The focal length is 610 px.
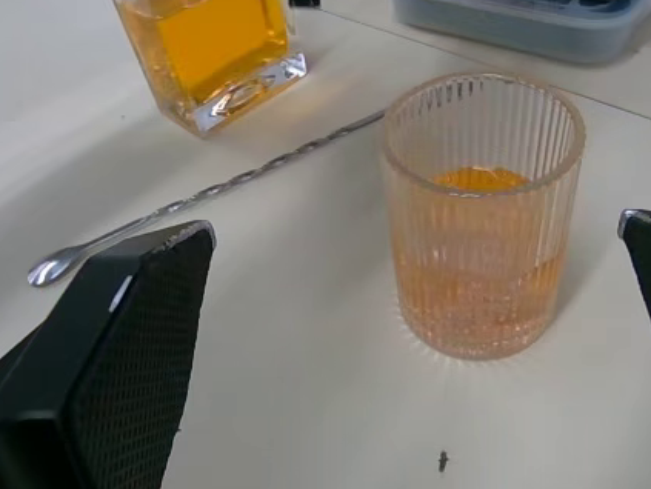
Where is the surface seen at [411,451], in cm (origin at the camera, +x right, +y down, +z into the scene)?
(3.1, 7.4, 22.4)

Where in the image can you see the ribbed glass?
[484,220]

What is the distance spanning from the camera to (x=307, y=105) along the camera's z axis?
376 mm

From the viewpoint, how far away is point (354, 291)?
27.5 centimetres

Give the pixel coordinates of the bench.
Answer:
(331, 442)

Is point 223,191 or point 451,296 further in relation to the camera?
point 223,191

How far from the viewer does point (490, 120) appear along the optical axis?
22.9cm

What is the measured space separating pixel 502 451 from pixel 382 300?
8.1cm

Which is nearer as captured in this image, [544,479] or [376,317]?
[544,479]

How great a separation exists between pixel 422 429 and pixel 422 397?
1.3cm

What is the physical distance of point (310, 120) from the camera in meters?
0.366

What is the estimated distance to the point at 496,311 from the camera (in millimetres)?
221

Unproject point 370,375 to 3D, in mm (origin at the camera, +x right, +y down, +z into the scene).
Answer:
(18, 52, 247)

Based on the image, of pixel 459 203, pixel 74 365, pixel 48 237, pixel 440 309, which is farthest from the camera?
pixel 48 237

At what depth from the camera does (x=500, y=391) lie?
0.235 metres

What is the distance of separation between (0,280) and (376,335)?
0.610 feet

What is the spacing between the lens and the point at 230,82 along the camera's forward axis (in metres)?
0.358

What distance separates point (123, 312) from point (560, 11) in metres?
0.356

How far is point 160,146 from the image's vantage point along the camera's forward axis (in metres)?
0.365
